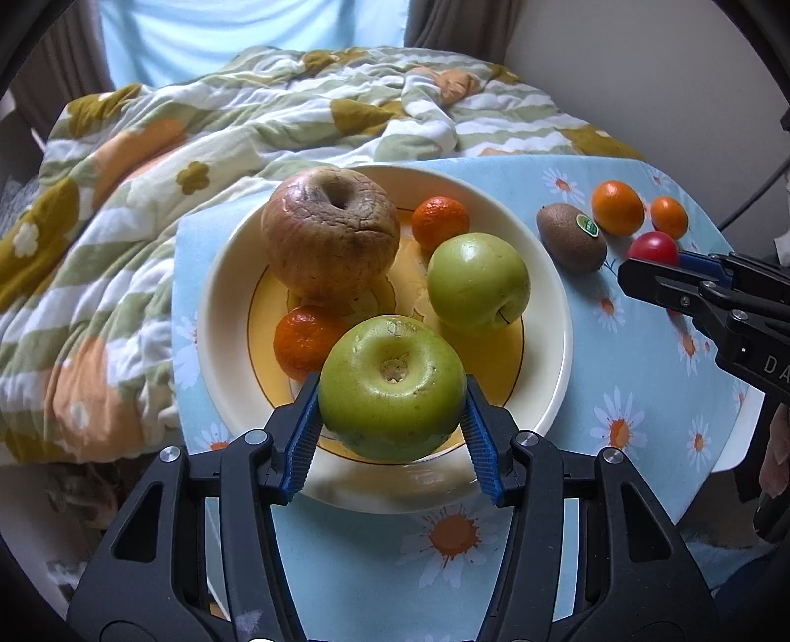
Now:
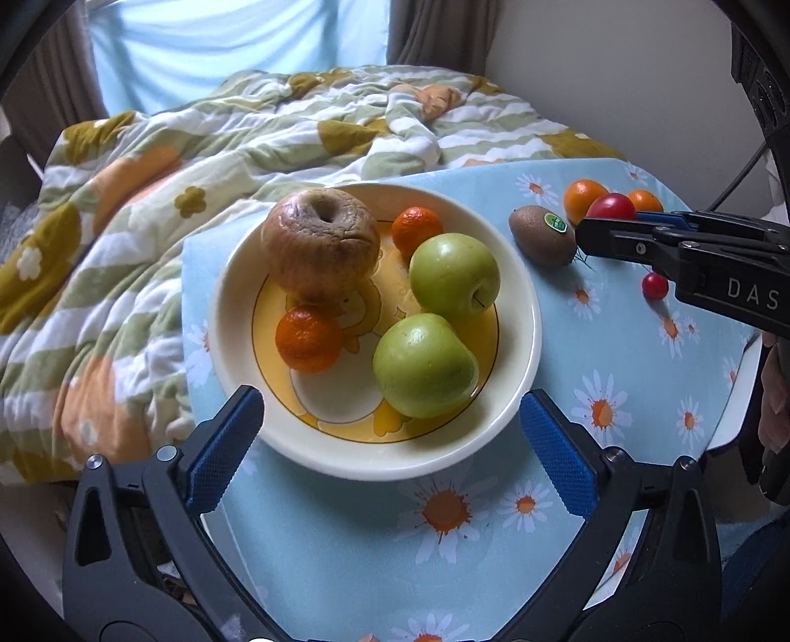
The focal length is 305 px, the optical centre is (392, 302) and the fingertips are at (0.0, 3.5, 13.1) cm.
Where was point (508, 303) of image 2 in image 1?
[536, 315]
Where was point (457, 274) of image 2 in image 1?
[480, 289]
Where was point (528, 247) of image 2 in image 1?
[556, 248]
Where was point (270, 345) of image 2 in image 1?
[267, 348]
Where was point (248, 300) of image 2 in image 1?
[244, 292]
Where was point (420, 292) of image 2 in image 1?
[438, 300]
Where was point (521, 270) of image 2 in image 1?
[552, 278]
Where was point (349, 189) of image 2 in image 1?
[365, 171]
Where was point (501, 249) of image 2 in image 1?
[531, 252]
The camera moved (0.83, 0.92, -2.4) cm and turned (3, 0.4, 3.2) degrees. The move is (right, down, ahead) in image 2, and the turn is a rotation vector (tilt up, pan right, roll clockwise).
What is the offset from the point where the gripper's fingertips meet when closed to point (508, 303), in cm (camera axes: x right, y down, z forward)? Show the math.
In image 1: (536, 315)
Lens distortion: too large to triangulate
Depth ≈ 19.3 cm
Right of the camera ≈ 7.7 cm
Down from the camera ≈ 0.1 cm
Offset = (right, down, depth) − fingertips = (7.7, 0.1, 19.3) − (0.0, 3.5, 13.1) = (7.7, -3.4, 6.2) cm
Between the fingers? no
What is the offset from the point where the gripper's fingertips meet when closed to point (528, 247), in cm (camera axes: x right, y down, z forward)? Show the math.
In image 1: (556, 248)
Lens distortion: too large to triangulate
Depth ≈ 22.9 cm
Right of the camera ≈ 11.1 cm
Down from the camera ≈ -4.5 cm
Offset = (right, down, depth) − fingertips = (11.1, -4.5, 22.9) − (0.0, 3.5, 13.1) = (11.1, -8.0, 9.8) cm
Between the fingers? no
